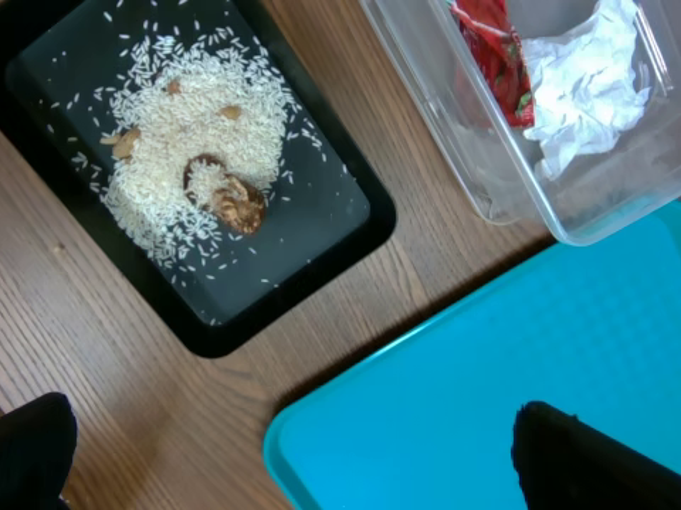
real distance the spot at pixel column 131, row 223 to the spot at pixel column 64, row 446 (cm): 27.9
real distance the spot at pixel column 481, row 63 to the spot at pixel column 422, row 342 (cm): 22.1
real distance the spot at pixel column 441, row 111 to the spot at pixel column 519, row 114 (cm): 7.0
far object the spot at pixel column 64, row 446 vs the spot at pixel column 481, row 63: spot at pixel column 481, row 63
